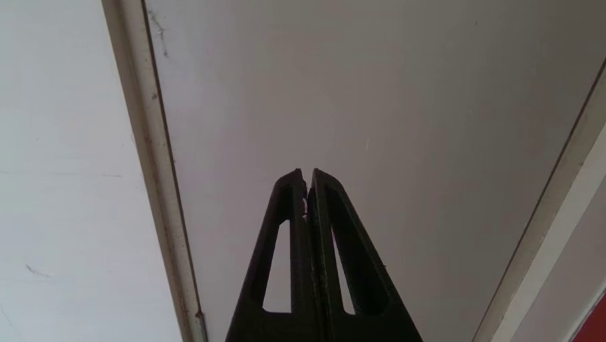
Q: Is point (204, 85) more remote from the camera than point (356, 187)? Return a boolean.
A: False
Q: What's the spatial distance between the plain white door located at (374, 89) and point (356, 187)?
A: 146 mm.
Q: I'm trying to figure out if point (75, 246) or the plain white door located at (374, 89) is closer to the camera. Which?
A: The plain white door located at (374, 89).
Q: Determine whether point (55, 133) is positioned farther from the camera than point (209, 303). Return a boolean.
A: False
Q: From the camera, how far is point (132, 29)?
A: 498 mm.
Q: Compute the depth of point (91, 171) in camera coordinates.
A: 572 mm.
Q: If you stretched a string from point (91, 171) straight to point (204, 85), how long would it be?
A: 203 mm.
